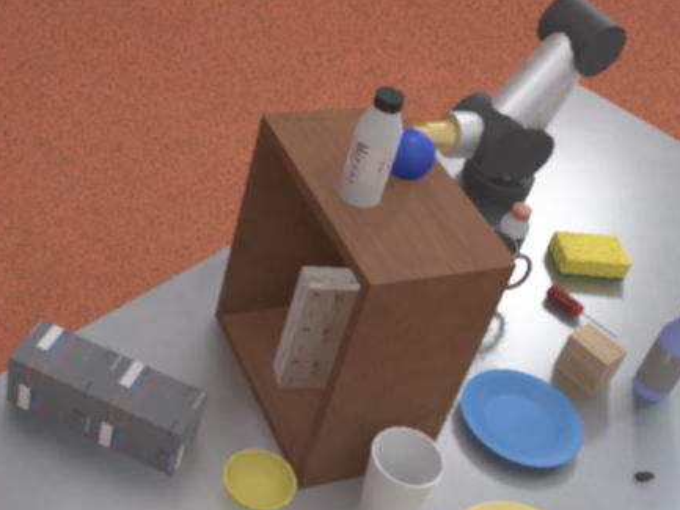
**Question:** Going by depth from the camera, is the ball at (413,156) the nearer one relative to the block at (589,358)?
A) No
B) Yes
**Answer:** B

**Question:** Give me the depth of the bowl at (259,480).
A) 0.73 meters
B) 1.26 meters
C) 2.18 meters
D) 3.76 meters
**Answer:** B

**Question:** How much is the distance from the ball at (413,156) to the screwdriver at (569,305)?
A) 0.36 meters
B) 0.83 meters
C) 0.55 meters
D) 0.24 meters
**Answer:** C

**Question:** Work out how far the spot at (380,411) is from the camera's viewpoint.
A) 1.23 meters
B) 0.76 meters
**Answer:** A

